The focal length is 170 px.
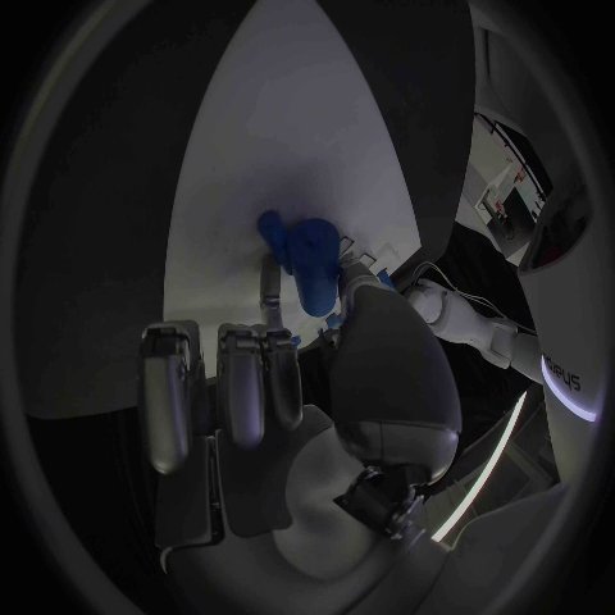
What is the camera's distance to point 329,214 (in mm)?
120

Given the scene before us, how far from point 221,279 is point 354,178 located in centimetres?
11.0

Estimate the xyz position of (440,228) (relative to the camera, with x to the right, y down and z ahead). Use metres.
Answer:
(0.312, -0.143, 0.307)

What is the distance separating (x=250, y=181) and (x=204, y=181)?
23 mm

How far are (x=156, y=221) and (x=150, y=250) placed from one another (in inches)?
0.67

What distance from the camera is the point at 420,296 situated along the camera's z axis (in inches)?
14.18

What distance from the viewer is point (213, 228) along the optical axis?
0.09 m

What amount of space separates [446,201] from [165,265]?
1.253 ft

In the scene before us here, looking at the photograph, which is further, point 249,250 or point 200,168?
point 249,250

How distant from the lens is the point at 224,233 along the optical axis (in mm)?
91

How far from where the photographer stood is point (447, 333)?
35.2 centimetres

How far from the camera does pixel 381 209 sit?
0.14 metres

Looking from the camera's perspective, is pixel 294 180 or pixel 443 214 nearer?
pixel 294 180

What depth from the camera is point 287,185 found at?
8.7 cm

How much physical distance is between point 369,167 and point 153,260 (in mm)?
145

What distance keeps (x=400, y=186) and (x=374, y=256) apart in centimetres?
9.5

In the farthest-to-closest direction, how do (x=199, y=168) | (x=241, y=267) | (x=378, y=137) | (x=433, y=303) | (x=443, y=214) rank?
(x=433, y=303) → (x=443, y=214) → (x=241, y=267) → (x=378, y=137) → (x=199, y=168)

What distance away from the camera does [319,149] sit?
3.04 inches

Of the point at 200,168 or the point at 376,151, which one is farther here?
the point at 376,151

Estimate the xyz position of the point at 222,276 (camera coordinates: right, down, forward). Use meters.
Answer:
(-0.058, -0.018, 0.117)

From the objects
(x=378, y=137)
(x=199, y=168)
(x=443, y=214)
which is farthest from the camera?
(x=443, y=214)

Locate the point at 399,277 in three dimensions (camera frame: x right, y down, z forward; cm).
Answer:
(27.3, -6.8, 44.8)

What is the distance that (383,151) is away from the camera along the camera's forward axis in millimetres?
94
